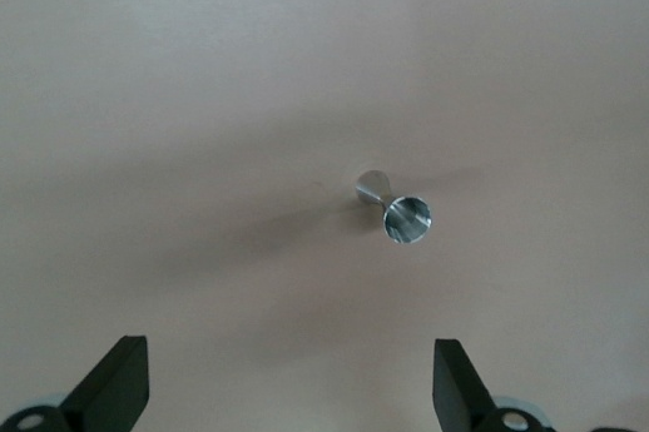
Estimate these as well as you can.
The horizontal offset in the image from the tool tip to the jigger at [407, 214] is 9 centimetres to the right.
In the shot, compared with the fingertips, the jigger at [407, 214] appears higher.
